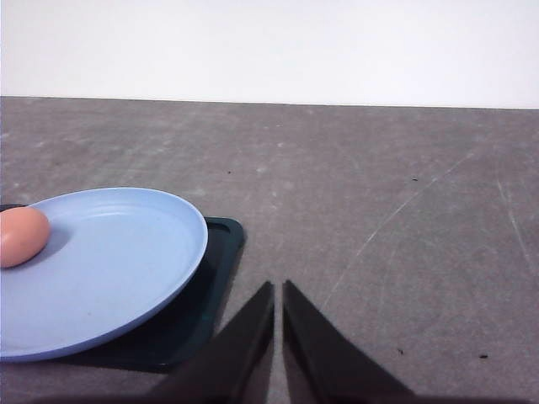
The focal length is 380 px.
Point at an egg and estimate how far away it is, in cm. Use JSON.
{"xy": [20, 236], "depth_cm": 30.2}
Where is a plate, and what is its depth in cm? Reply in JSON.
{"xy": [125, 262], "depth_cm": 32.0}
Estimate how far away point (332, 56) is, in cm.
66.9
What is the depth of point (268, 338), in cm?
9.2
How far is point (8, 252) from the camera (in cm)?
29.6
